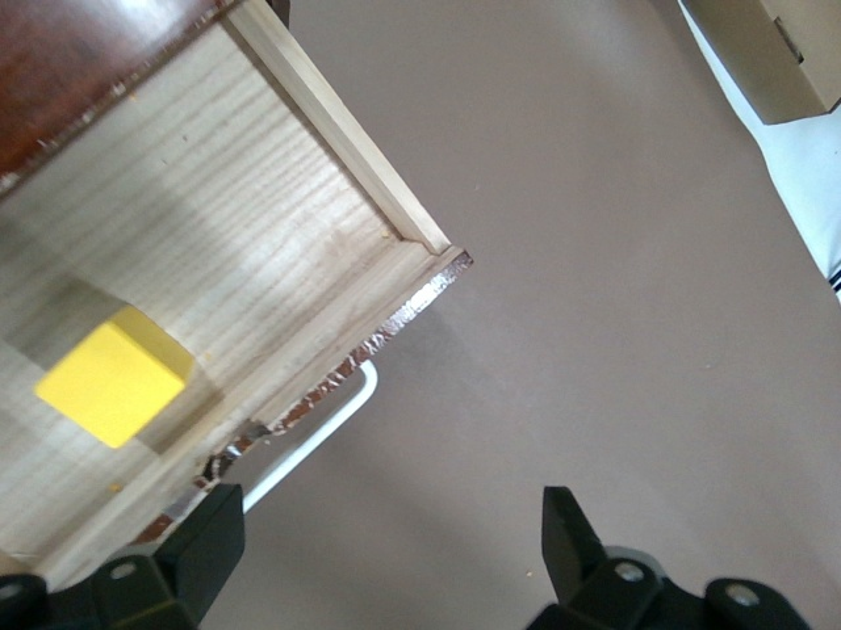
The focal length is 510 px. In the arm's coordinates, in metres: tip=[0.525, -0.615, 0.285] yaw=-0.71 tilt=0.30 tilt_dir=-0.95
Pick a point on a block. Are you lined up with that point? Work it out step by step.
Block: at (113, 374)
Going straight down, the gripper lands at: (315, 342)
Gap right in the picture ≈ -0.111 m
Gap up in the picture ≈ 0.025 m (measured parallel to the ground, though from here the point appears below the landing spot)
Picture right, in the arm's axes = (cos(yaw), sin(yaw)) = (cos(-0.71), sin(-0.71)) = (0.758, -0.652)
Picture up, in the arm's axes = (-sin(yaw), cos(yaw)) = (0.652, 0.758)
Move = gap right * picture right + gap up * picture up = -0.111 * (0.758, -0.652) + 0.025 * (0.652, 0.758) = (-0.068, 0.091) m
Target = tip + move = (0.525, -0.615) + (-0.068, 0.091) = (0.457, -0.524) m
Length of the move = sqrt((-0.068)^2 + 0.091^2) = 0.114 m
Lined up (within 0.02 m)? 0.114 >= 0.02, so no
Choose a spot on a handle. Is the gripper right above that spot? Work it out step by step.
Handle: at (316, 433)
Going straight down, the gripper lands at: (315, 342)
Gap right in the picture ≈ -0.013 m
Gap up in the picture ≈ -0.027 m
Picture right, in the arm's axes = (cos(yaw), sin(yaw)) = (cos(-0.71), sin(-0.71)) = (0.758, -0.652)
Picture up, in the arm's axes = (-sin(yaw), cos(yaw)) = (0.652, 0.758)
Move = gap right * picture right + gap up * picture up = -0.013 * (0.758, -0.652) + (-0.027) * (0.652, 0.758) = (-0.027, -0.012) m
Target = tip + move = (0.525, -0.615) + (-0.027, -0.012) = (0.498, -0.627) m
Length of the move = sqrt((-0.027)^2 + (-0.012)^2) = 0.030 m
Lined up (within 0.02 m)? 0.030 >= 0.02, so no
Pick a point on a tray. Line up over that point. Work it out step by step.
Tray: at (276, 222)
Going straight down, the gripper lands at: (315, 342)
Gap right in the picture ≈ -0.028 m
Gap up in the picture ≈ 0.100 m
Picture right, in the arm's axes = (cos(yaw), sin(yaw)) = (cos(-0.71), sin(-0.71)) = (0.758, -0.652)
Picture up, in the arm's axes = (-sin(yaw), cos(yaw)) = (0.652, 0.758)
Move = gap right * picture right + gap up * picture up = -0.028 * (0.758, -0.652) + 0.100 * (0.652, 0.758) = (0.044, 0.094) m
Target = tip + move = (0.525, -0.615) + (0.044, 0.094) = (0.569, -0.521) m
Length of the move = sqrt(0.044^2 + 0.094^2) = 0.104 m
Lined up before moving (within 0.02 m)? 0.104 >= 0.02, so no
